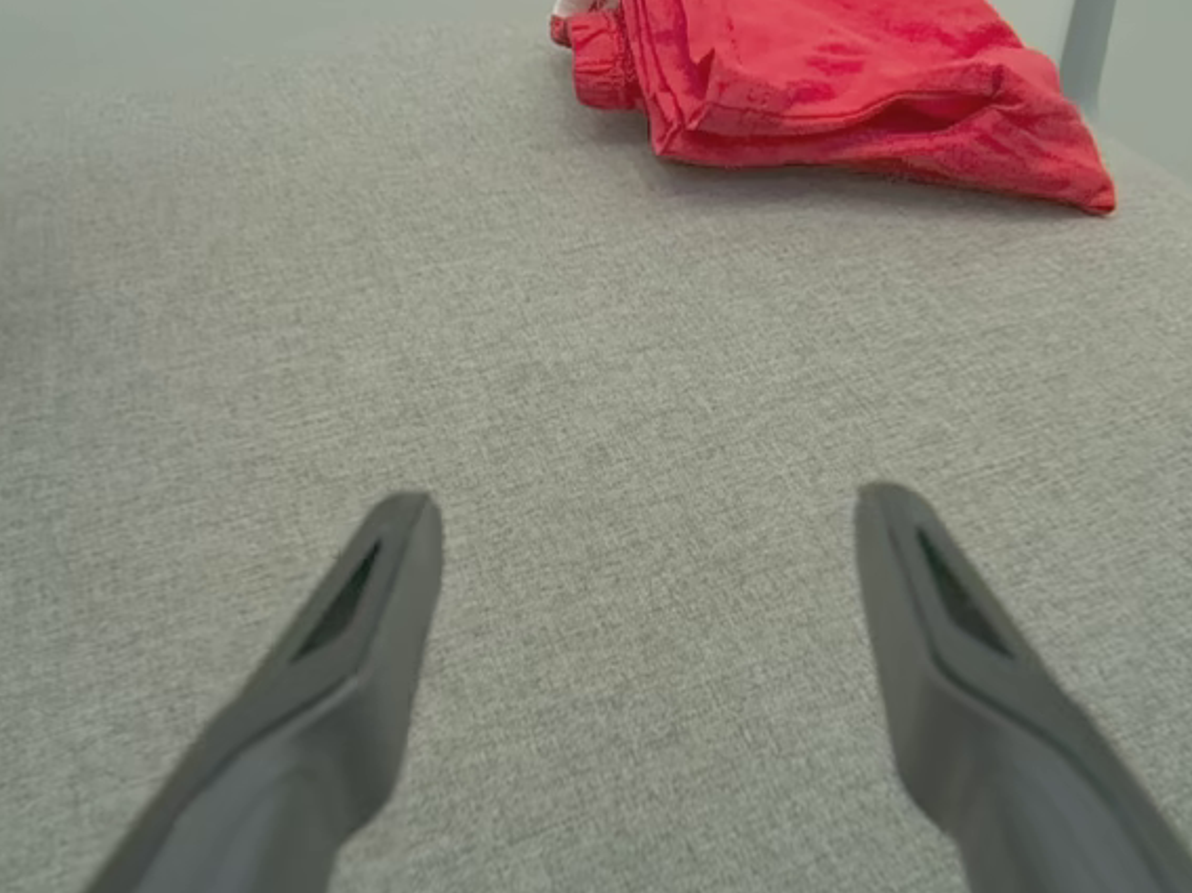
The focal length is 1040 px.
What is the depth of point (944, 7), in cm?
37.7
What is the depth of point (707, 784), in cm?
18.9
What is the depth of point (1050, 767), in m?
0.074
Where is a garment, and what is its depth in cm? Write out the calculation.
Position in the image: (802, 55)
Endpoints: (551, 24), (1063, 98)
Span in the image = √((1063 − 551)² + (98 − 24)²) = 517 px
Physical span ≈ 16.2 cm
Distance = focal length × physical span / span in the image = 1040 × 16.2 / 517 = 32.6 cm
